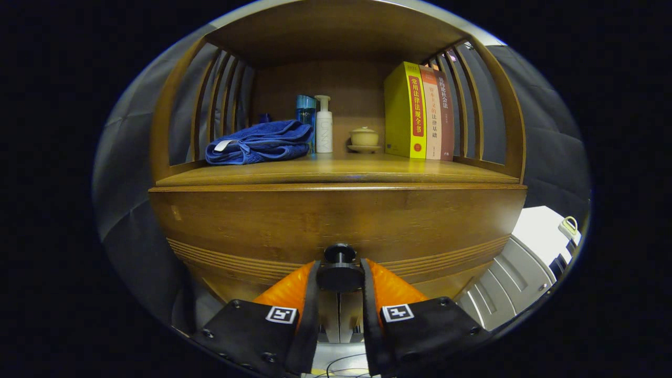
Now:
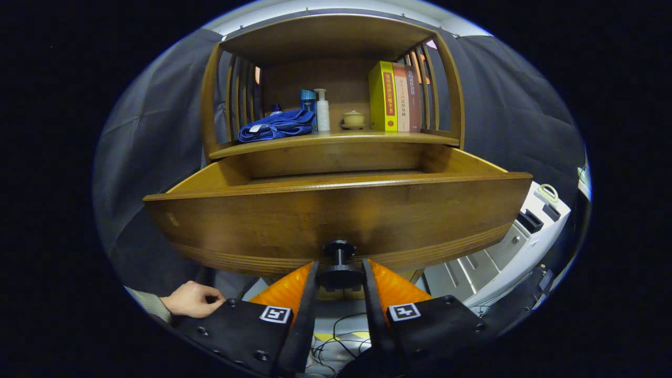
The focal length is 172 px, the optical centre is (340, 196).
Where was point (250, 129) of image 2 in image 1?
[216, 146]
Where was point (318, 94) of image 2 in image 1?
[319, 102]
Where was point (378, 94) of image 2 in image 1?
[400, 106]
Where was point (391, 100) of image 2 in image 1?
[420, 113]
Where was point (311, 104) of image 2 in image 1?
[309, 115]
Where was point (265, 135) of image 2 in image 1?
[235, 156]
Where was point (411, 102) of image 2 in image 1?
[444, 119]
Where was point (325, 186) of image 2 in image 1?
moved
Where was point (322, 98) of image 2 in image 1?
[325, 109]
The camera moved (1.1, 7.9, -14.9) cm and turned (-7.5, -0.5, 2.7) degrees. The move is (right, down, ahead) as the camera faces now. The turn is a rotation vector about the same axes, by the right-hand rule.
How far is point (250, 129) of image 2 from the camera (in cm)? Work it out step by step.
In image 1: (216, 146)
Lens distortion: too large to triangulate
Depth by eye ≈ 36.7 cm
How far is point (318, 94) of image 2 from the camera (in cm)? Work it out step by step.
In image 1: (319, 102)
Lens distortion: too large to triangulate
Depth by eye ≈ 52.6 cm
